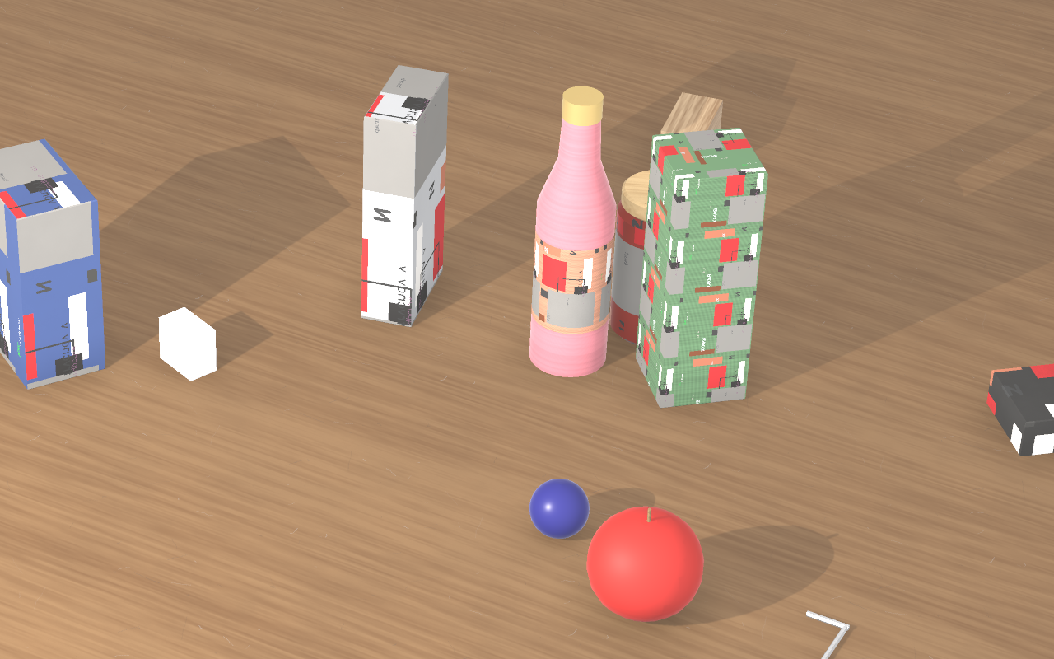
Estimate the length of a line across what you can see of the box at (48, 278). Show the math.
Actual size ≈ 18.4 cm
Opposite edges: (42, 139), (53, 382)
Size in the image = √((53 - 42)² + (382 - 139)²) = 243 px
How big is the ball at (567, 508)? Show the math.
Actual size ≈ 4.2 cm
Opposite edges: (529, 508), (589, 508)
Size in the image = 589 - 529 = 60 px
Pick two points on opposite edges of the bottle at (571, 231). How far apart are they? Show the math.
Actual size ≈ 5.9 cm
Opposite edges: (535, 229), (613, 234)
Size in the image = √((613 - 535)² + (234 - 229)²) = 78 px
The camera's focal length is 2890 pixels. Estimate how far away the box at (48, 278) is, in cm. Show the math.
Depth = focal length × actual size / size in the image = 2890 × 18.4 / 243 = 218.8 cm
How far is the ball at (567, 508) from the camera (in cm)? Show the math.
Depth = focal length × actual size / size in the image = 2890 × 4.2 / 60 = 202.3 cm
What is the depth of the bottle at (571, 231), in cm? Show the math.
Depth = focal length × actual size / size in the image = 2890 × 5.9 / 78 = 218.6 cm
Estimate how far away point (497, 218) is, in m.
2.43
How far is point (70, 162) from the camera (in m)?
2.47
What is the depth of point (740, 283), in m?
2.16
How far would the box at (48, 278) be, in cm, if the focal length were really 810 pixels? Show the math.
Depth = focal length × actual size / size in the image = 810 × 18.4 / 243 = 61.3 cm
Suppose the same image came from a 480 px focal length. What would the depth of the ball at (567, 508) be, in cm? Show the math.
Depth = focal length × actual size / size in the image = 480 × 4.2 / 60 = 33.6 cm
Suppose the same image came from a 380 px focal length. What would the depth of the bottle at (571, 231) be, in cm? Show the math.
Depth = focal length × actual size / size in the image = 380 × 5.9 / 78 = 28.7 cm
